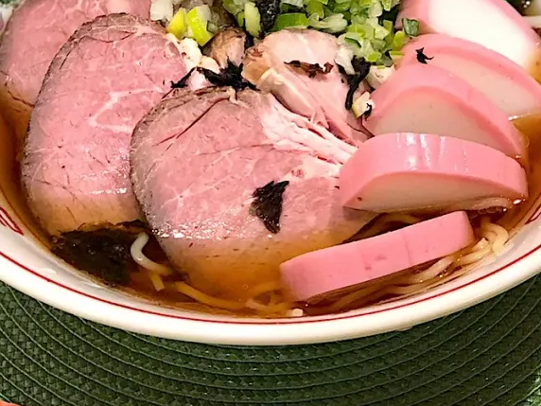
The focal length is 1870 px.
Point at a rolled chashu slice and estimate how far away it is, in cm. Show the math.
Location: (236, 187)
Edges: (132, 139), (348, 236)
Apparent size = √((348 - 132)² + (236 - 139)²) = 237 px
Actual size ≈ 6.5 cm
Distance from the camera = focal length · actual size / apparent size = 1870 · 6.5 / 237 = 51.3 cm
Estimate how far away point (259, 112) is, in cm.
51.9
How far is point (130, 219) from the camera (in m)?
0.525
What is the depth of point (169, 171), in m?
0.509
